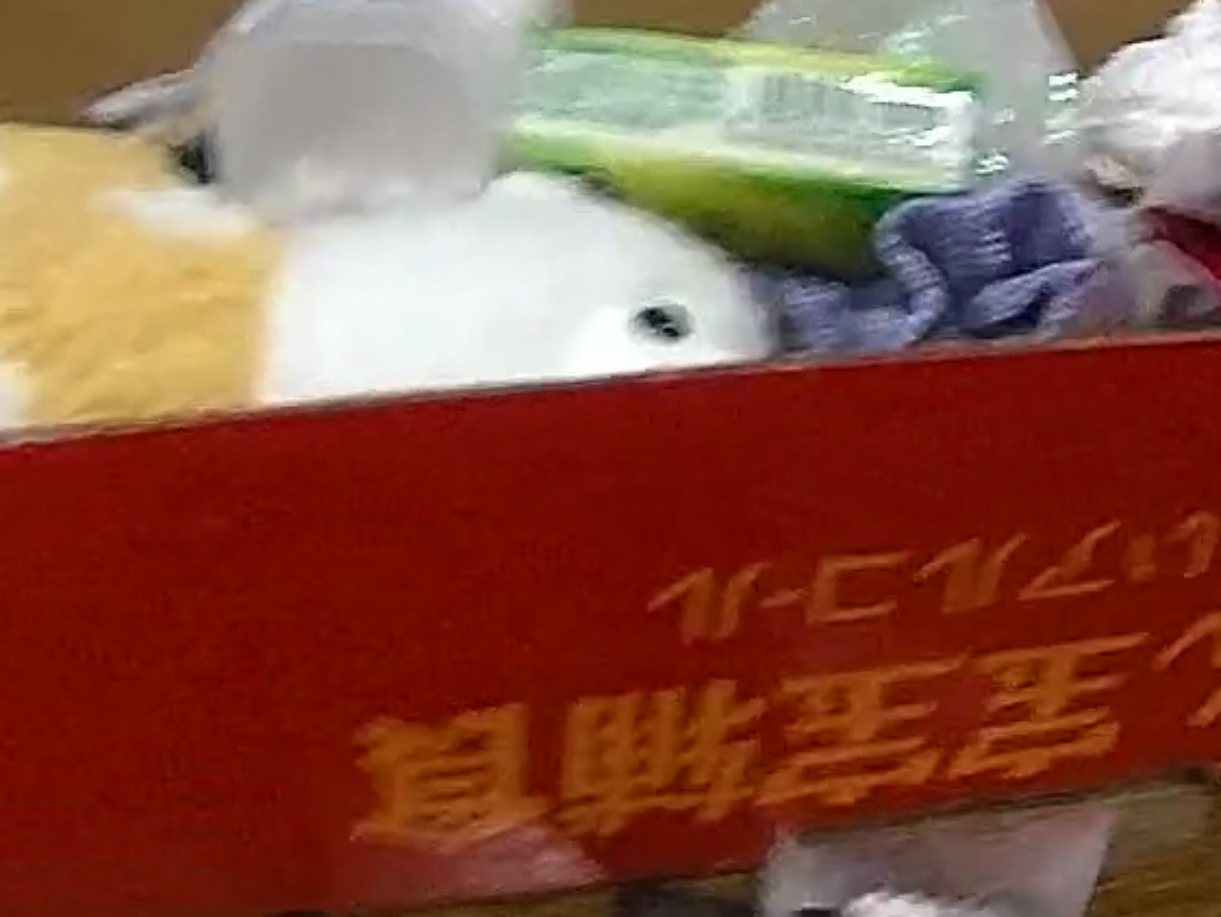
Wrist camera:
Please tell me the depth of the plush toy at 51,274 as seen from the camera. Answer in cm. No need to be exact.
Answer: Close to 18 centimeters.
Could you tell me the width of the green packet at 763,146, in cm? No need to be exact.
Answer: 3 centimeters, roughly.
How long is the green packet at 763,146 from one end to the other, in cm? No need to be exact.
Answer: My estimate is 6 centimeters.
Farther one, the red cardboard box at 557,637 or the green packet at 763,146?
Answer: Probably the green packet.
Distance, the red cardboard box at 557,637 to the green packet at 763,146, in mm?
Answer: approx 93 millimeters
